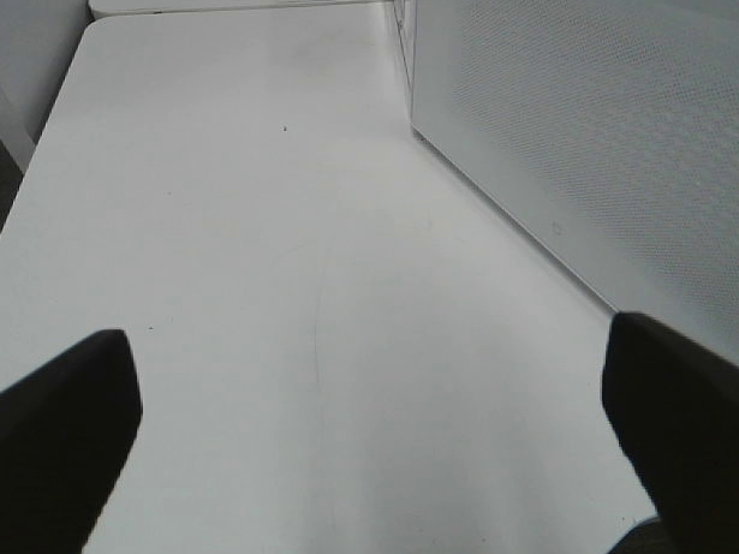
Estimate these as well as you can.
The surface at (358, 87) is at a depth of 59.0 centimeters.
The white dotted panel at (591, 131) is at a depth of 35.0 centimeters.
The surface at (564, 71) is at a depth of 34.7 centimeters.
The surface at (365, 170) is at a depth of 51.2 centimeters.
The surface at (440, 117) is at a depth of 48.8 centimeters.
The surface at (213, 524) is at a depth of 33.1 centimeters.
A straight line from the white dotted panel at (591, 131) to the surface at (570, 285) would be 12.3 centimeters long.
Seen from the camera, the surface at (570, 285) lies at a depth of 43.0 centimeters.
